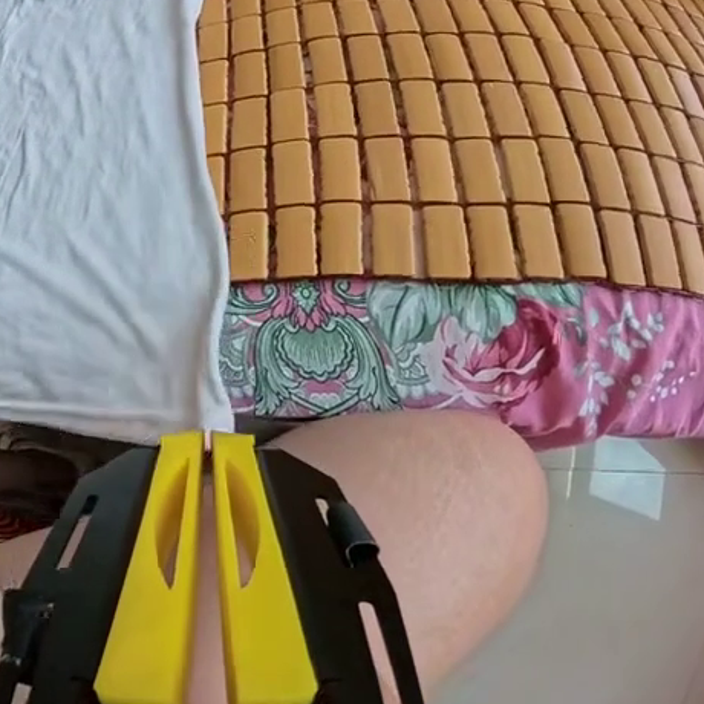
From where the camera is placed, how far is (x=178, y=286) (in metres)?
0.219

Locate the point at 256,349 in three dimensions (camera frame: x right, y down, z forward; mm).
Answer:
(-50, -2, 222)

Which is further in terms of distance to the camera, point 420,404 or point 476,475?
point 420,404

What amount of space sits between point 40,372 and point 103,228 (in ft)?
0.346

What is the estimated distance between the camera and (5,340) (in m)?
0.227

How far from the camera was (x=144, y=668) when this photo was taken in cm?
4.7

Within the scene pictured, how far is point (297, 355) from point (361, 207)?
0.083m

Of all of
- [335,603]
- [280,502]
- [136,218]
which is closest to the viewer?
[335,603]

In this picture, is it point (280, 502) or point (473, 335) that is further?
point (473, 335)

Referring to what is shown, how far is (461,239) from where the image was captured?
214 millimetres

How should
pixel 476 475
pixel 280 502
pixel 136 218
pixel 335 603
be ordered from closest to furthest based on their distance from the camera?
1. pixel 335 603
2. pixel 280 502
3. pixel 476 475
4. pixel 136 218

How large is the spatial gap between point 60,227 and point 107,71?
0.434 feet

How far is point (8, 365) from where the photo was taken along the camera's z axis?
230 mm

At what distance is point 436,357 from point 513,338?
0.040 meters

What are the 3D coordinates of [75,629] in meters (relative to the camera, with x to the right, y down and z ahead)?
(-0.042, 0.044, 0.048)

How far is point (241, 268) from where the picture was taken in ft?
0.718

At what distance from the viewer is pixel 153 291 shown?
22.0cm

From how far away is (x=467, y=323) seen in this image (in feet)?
0.708

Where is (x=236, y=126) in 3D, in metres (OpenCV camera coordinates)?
(-0.059, -0.136, 0.234)

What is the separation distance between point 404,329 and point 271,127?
135 mm

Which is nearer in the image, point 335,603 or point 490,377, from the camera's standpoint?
point 335,603

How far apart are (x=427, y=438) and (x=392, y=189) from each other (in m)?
0.124

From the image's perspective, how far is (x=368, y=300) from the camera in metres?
0.217
